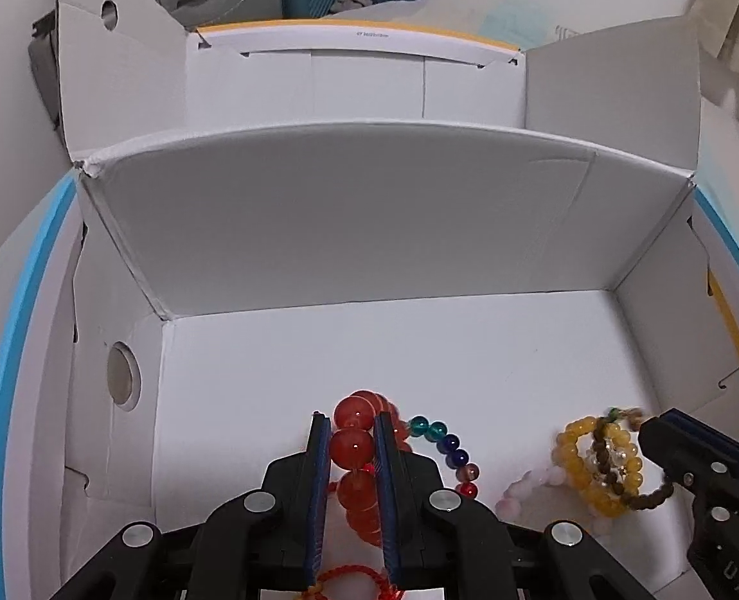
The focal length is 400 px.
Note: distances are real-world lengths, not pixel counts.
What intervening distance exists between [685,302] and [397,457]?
0.751ft

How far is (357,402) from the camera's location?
0.125 meters

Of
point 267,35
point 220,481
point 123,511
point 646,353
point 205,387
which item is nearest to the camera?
point 123,511

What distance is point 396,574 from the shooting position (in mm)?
60

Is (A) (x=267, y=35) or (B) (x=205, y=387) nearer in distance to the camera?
(B) (x=205, y=387)

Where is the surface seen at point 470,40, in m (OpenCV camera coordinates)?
(0.106, -0.269, 0.335)

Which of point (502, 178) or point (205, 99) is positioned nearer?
point (502, 178)

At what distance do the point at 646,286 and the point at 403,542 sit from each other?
0.867 ft

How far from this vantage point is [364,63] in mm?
329

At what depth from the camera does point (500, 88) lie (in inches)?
14.18

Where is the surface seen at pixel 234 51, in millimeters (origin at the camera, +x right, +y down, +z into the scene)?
(-121, -234, 300)

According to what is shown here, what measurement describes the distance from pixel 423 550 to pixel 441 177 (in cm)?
15.1

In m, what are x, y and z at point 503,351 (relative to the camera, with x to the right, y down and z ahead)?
(0.083, 0.030, 0.232)

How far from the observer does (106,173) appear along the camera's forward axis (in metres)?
0.132

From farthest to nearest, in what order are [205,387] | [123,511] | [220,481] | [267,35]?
[267,35] > [205,387] > [220,481] > [123,511]

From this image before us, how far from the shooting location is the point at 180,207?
15.8 centimetres

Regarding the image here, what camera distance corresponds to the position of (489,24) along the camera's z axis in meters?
0.691

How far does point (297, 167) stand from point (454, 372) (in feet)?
0.459

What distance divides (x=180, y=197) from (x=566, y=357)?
23.9 centimetres

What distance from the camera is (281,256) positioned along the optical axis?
0.198 m

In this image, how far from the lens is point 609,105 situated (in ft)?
0.817

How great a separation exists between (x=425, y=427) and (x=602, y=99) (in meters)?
0.293

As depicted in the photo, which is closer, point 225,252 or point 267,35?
point 225,252
